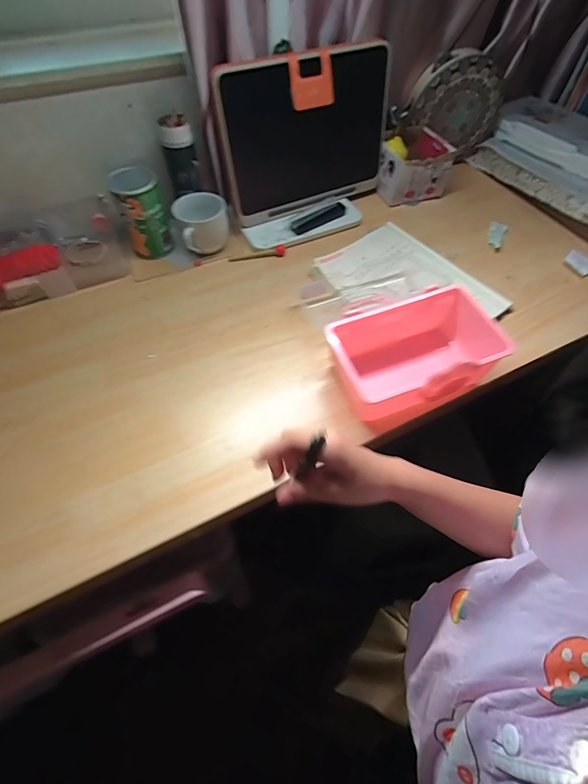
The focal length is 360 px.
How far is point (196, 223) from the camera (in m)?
0.533
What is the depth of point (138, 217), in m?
0.527
